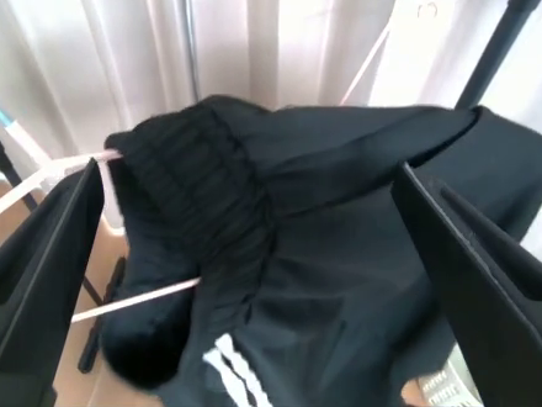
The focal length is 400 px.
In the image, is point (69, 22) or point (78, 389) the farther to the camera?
point (78, 389)

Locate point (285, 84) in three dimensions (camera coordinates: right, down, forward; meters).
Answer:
(0.031, -0.274, 0.918)

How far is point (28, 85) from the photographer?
0.972 metres

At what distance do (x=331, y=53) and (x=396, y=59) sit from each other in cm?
12.8

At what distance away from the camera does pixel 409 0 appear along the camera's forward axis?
0.729 m

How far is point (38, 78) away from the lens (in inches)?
37.33

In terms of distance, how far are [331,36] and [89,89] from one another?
607 millimetres

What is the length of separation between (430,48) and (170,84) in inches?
22.41

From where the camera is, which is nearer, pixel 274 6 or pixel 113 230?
pixel 274 6

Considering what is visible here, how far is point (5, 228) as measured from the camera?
4.775ft

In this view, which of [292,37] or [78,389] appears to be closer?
[292,37]

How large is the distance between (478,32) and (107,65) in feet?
2.550

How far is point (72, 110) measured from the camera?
1031 millimetres

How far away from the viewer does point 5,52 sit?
2.926ft

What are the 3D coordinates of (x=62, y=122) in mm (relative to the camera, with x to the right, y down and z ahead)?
(-605, -235, 1078)

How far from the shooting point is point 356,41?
2.663ft

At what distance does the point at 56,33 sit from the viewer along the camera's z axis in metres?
0.838

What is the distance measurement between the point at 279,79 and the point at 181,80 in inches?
9.05

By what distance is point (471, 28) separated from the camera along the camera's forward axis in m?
0.771

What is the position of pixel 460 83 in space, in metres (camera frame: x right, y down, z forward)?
(0.388, -0.250, 0.866)

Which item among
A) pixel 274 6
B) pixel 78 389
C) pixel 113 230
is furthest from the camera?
pixel 113 230

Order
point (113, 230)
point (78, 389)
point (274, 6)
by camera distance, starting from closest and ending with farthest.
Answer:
point (274, 6) → point (78, 389) → point (113, 230)

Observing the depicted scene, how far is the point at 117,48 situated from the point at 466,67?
74.1 centimetres
